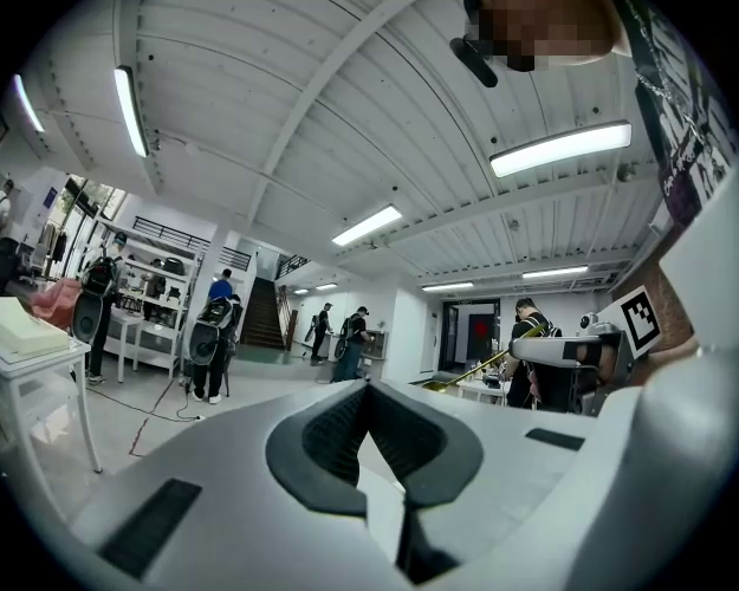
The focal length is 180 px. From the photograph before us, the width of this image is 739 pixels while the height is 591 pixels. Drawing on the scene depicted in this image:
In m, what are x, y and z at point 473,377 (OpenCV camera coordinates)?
(1.317, 1.040, 1.968)

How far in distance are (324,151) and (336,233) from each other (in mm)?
1705

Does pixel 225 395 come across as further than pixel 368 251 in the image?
No

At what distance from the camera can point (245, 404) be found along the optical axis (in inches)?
71.21

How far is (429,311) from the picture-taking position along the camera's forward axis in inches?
208.90

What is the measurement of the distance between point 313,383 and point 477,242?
13.662ft

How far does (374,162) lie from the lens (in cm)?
165.1

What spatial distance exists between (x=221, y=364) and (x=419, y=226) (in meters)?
3.20

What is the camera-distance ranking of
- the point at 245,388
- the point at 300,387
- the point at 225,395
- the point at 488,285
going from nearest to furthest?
1. the point at 225,395
2. the point at 245,388
3. the point at 300,387
4. the point at 488,285

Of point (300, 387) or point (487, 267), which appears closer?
point (300, 387)

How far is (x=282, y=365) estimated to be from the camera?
3.27 m

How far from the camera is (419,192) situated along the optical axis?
1.97 meters

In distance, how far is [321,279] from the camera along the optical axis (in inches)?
219.77

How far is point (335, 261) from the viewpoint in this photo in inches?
163.42

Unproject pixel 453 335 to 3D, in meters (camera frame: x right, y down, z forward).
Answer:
(3.000, 1.418, 5.984)

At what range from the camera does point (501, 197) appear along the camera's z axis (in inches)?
65.71

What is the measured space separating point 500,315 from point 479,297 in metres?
0.87
